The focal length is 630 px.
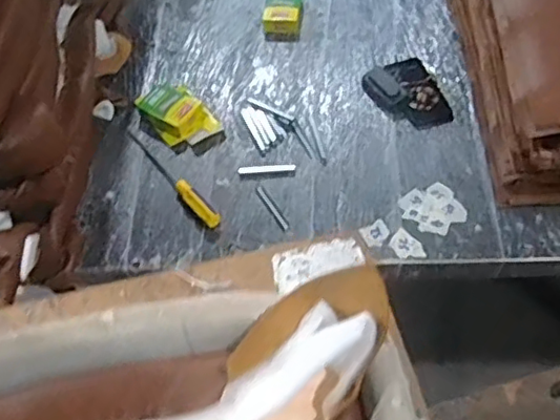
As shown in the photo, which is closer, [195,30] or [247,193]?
[247,193]

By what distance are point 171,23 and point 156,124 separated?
303 mm

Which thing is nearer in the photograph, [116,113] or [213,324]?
[213,324]

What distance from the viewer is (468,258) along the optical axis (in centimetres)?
102.0

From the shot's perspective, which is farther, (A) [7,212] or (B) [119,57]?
(B) [119,57]

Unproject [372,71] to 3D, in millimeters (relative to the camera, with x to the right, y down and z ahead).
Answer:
(182, -272, 1246)

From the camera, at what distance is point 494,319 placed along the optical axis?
5.504ft

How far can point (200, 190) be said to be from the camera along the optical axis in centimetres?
113.9

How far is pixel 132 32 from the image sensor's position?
1.393m

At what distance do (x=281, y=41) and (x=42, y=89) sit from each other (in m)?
0.558

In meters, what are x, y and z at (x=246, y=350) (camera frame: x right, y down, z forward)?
(-0.031, 0.127, 0.563)

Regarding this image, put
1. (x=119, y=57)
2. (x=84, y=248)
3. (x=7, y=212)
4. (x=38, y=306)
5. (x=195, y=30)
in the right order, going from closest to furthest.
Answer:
(x=38, y=306) → (x=7, y=212) → (x=84, y=248) → (x=119, y=57) → (x=195, y=30)

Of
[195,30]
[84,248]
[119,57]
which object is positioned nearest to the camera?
[84,248]

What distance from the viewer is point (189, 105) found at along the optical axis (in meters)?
1.223

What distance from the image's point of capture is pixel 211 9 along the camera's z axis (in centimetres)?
141.6

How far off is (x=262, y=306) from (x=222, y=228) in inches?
19.73

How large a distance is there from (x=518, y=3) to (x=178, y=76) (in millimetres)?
657

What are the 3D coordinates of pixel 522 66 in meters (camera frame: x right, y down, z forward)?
(0.379, -0.224, 0.998)

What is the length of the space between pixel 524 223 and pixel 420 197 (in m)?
0.173

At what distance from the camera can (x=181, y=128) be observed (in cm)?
118.0

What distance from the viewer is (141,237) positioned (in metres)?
1.088

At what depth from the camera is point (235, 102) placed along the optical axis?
4.093 feet

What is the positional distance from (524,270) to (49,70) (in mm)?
833
